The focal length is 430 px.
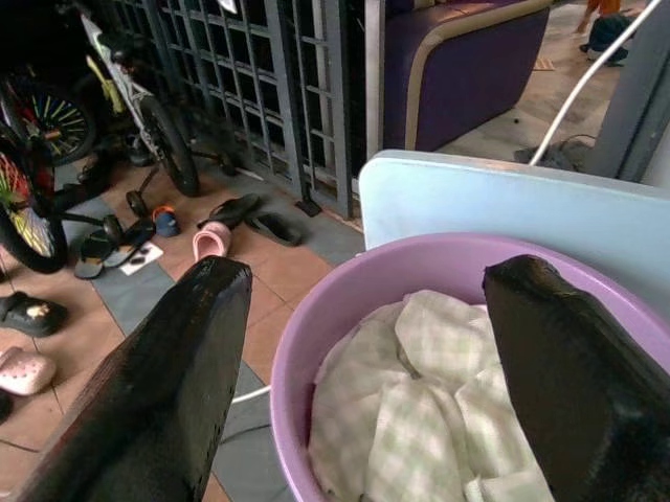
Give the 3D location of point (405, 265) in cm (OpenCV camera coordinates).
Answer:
(6.9, 1.9, 42.7)

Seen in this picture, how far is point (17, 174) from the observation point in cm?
117.2

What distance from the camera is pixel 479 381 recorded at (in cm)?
33.1

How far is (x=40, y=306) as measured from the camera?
3.550ft

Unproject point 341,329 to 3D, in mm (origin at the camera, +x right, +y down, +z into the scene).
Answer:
(5, 82, 416)

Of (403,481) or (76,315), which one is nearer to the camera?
(403,481)

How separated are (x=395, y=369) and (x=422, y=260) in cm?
11.6

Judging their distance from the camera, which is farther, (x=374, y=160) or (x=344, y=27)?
(x=344, y=27)

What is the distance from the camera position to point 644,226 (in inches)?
14.37

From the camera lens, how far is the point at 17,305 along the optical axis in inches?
42.52

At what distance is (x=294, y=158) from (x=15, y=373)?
88.7cm

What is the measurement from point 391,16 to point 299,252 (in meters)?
0.78

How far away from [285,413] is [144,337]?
10.15 inches

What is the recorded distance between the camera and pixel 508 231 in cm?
43.0

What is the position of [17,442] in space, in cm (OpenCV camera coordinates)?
(-66.9, 41.2, 89.0)

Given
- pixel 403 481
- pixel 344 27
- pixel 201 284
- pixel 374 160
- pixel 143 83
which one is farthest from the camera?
pixel 143 83

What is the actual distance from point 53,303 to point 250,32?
0.91m

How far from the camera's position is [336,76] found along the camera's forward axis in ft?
3.45

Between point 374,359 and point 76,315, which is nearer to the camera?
point 374,359

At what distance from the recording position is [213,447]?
80 mm

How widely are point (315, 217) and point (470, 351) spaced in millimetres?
1030

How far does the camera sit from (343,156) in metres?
1.18

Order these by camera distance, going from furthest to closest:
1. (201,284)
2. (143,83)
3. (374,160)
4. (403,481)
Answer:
1. (143,83)
2. (374,160)
3. (403,481)
4. (201,284)
